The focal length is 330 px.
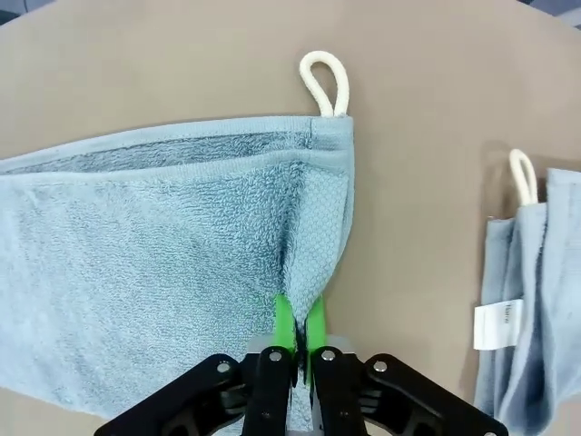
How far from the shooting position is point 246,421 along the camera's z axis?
80 millimetres

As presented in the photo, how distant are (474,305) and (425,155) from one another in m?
0.092

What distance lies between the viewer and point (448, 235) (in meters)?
0.157

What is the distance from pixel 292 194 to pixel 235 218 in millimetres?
28

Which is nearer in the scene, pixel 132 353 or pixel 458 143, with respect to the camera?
pixel 458 143

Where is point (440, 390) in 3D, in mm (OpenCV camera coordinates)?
(46, 51, 87)

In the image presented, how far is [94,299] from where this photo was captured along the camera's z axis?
0.160 m

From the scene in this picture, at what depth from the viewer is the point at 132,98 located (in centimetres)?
13.9

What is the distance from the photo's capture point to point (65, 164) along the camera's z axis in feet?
0.474

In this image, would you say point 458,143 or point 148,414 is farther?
point 458,143

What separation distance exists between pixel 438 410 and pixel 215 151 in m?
0.133

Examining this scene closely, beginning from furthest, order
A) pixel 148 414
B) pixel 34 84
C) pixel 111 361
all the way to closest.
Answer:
pixel 111 361 > pixel 34 84 > pixel 148 414

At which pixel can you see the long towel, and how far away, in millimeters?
(173, 263), 155 millimeters

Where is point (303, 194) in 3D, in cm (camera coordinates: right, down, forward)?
(0.5, -1.3, 13.9)

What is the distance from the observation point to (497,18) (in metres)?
0.130

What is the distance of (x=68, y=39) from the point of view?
0.129 meters

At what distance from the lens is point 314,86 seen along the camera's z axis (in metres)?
0.137

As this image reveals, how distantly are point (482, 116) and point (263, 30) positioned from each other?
0.383ft
